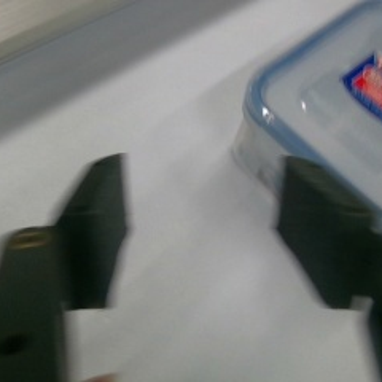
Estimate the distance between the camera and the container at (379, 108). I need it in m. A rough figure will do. Roughly 0.15 m.
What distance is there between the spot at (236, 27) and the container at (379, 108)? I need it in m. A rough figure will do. Roughly 0.13 m.
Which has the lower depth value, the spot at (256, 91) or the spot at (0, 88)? The spot at (256, 91).
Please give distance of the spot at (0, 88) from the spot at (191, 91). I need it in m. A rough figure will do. Roughly 0.11 m.
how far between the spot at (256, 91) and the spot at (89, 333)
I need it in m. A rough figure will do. Roughly 0.12 m.
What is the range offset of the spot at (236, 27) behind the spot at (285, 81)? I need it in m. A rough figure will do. Roughly 0.09 m.
